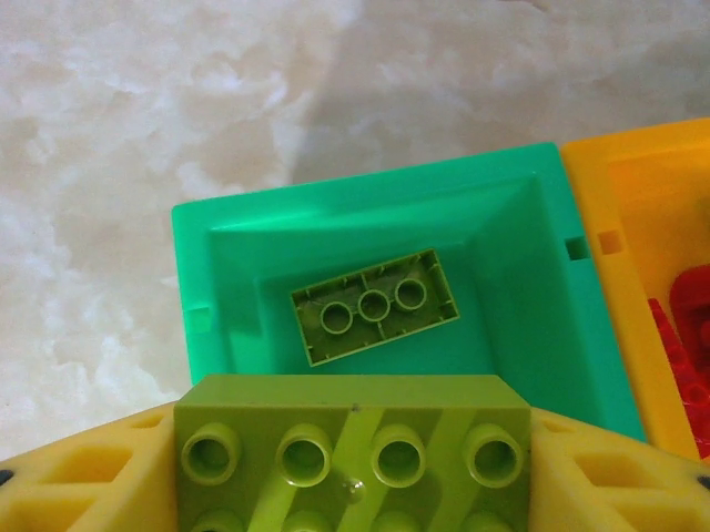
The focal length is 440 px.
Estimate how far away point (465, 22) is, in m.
0.235
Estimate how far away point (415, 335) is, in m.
0.197
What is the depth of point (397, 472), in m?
0.077
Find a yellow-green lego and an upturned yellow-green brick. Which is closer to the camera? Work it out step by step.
Yellow-green lego: pixel (352, 438), depth ~ 7.7 cm
Upturned yellow-green brick: pixel (375, 307), depth ~ 18.2 cm
Comparison: 7.7 < 18.2
Closer to the camera: yellow-green lego
